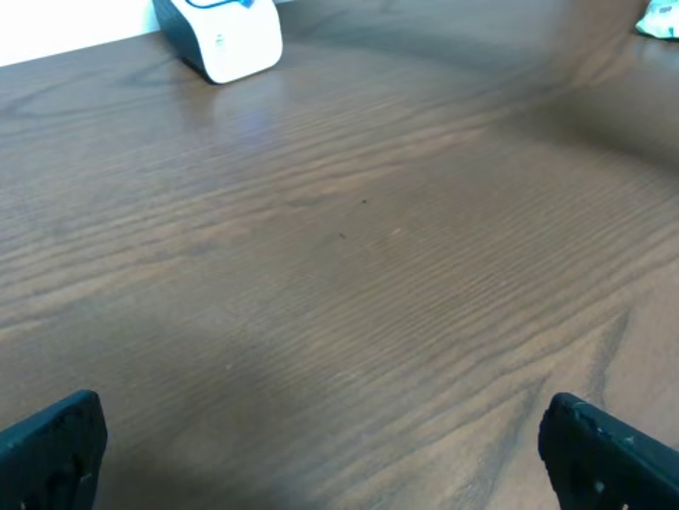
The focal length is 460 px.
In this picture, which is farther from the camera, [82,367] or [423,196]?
[423,196]

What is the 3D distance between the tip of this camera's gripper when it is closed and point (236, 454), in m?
0.139

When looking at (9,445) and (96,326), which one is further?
(96,326)

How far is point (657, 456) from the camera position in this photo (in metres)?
0.068

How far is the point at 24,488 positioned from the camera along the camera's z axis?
0.074m

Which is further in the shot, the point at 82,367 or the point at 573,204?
the point at 573,204

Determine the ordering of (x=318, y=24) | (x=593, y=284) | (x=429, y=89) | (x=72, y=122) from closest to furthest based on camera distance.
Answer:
(x=593, y=284)
(x=72, y=122)
(x=429, y=89)
(x=318, y=24)

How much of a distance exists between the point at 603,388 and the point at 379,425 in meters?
0.123

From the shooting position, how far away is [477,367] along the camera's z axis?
25.2 centimetres

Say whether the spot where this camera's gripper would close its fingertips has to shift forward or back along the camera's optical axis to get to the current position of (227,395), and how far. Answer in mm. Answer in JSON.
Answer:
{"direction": "forward", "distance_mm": 137}

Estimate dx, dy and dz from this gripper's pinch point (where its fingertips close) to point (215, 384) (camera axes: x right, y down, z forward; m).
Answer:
(-0.059, 0.033, 0.140)

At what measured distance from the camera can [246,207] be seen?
0.326m

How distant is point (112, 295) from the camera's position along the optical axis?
269 mm

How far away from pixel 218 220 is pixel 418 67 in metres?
0.293

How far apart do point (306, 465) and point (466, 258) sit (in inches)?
6.52

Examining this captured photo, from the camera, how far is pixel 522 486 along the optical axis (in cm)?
21.2

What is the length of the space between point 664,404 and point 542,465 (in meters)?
0.081

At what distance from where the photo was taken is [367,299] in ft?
0.912

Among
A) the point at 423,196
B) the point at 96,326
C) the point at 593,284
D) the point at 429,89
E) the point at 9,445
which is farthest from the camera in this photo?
the point at 429,89

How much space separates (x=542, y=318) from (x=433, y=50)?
357 millimetres

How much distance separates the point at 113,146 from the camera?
14.44 inches

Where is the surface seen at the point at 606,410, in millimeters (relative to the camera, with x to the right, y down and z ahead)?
(137, 80, 240)

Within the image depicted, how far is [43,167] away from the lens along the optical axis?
1.129 feet

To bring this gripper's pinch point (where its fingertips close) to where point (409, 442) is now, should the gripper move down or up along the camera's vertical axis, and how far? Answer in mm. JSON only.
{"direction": "down", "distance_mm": 57}

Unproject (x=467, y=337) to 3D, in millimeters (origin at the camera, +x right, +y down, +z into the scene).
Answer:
(72, 47, 265)

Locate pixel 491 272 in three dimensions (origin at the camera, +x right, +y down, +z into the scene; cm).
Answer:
(9.7, 1.1, 29.9)

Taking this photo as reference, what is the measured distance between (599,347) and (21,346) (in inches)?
12.67
